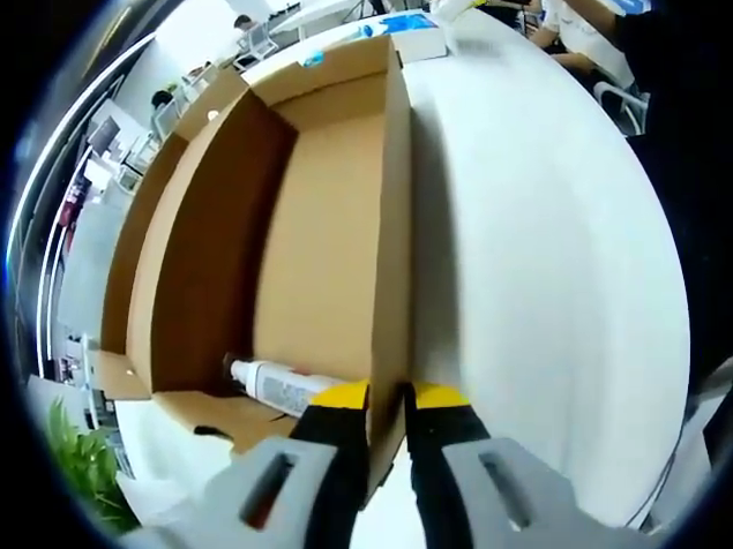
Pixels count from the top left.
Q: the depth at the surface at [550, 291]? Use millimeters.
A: 134mm
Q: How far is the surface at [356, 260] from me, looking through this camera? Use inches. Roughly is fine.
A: 7in
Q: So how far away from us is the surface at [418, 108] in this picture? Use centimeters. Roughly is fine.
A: 22cm
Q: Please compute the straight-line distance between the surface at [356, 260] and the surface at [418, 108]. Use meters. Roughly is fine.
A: 0.18m
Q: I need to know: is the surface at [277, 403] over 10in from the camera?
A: nope
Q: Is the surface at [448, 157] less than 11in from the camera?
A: yep
